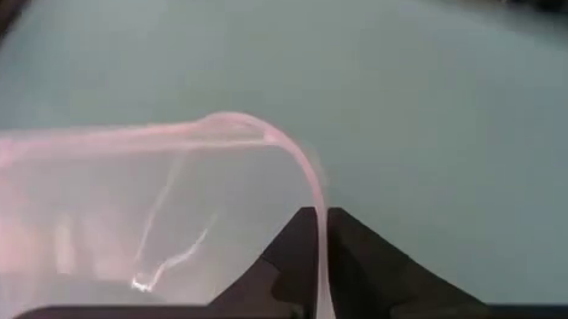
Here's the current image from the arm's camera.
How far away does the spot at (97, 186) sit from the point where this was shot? 298 mm
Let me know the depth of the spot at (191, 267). 256 mm
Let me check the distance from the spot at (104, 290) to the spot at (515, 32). 309 mm
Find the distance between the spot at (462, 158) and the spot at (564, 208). 53 mm
